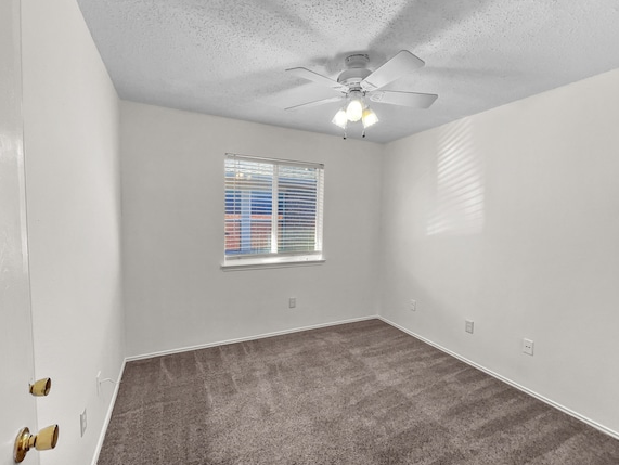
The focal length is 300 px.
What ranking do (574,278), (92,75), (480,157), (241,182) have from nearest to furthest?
(92,75), (574,278), (480,157), (241,182)

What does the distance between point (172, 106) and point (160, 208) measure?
927 mm

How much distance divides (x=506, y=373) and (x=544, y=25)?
97.5 inches

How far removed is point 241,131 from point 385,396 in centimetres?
274

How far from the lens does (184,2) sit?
1375 mm

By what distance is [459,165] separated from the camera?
2.91 m

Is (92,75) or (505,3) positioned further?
(92,75)

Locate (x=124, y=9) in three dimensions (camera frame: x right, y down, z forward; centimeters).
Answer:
(-88, -106, 143)

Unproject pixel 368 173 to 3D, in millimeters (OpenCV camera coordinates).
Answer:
(745, -745, 3801)

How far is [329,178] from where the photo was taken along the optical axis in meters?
3.56

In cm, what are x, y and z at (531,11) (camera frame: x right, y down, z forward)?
(102, -102, 138)

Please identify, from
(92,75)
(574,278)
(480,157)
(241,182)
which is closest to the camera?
(92,75)

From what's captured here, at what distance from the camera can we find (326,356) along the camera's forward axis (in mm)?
2860

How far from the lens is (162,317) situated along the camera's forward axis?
2.81 m

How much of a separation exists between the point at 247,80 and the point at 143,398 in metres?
2.43

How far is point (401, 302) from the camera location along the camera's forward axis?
142 inches

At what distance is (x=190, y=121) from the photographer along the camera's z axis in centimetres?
283

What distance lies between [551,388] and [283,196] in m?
2.90

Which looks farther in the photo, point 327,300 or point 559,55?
point 327,300

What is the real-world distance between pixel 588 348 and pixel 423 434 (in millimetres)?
1278

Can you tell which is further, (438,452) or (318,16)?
(438,452)

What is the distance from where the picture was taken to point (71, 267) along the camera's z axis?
4.16ft

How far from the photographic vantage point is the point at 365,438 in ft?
5.96
